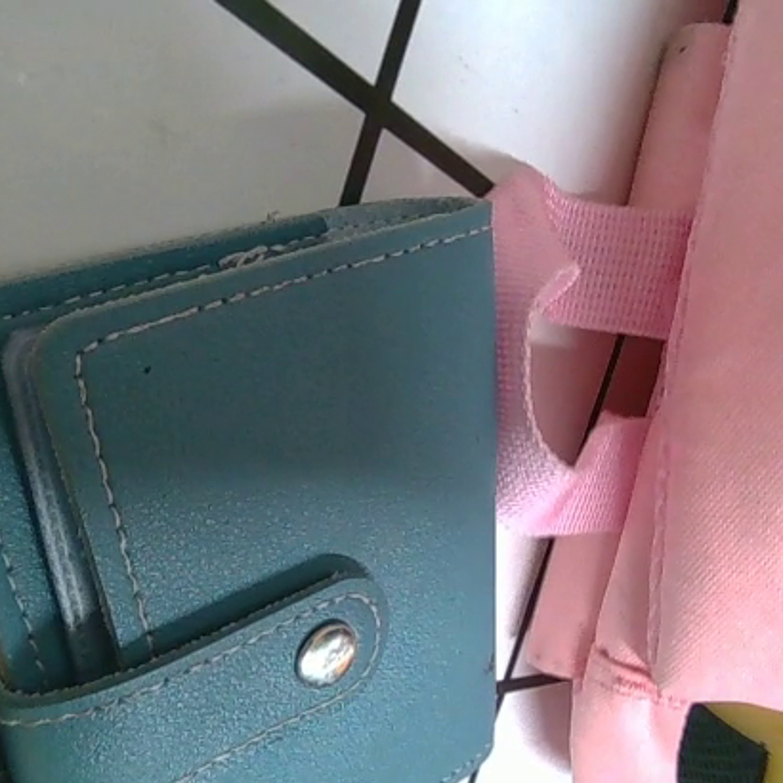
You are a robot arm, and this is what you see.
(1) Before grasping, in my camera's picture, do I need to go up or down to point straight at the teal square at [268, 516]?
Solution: up
